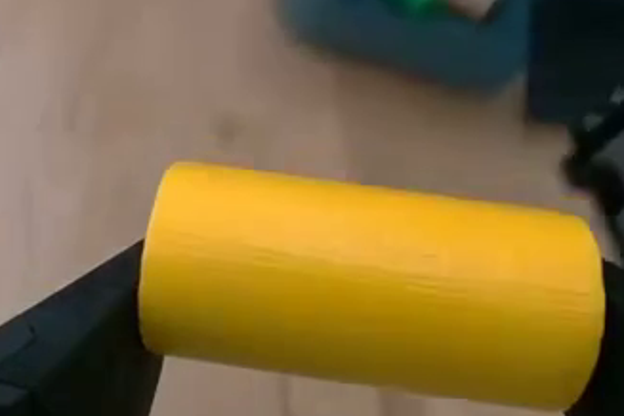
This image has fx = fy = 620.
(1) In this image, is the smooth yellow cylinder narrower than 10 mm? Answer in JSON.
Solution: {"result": false}
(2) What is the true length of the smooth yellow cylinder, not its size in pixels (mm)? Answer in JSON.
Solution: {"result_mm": 61}
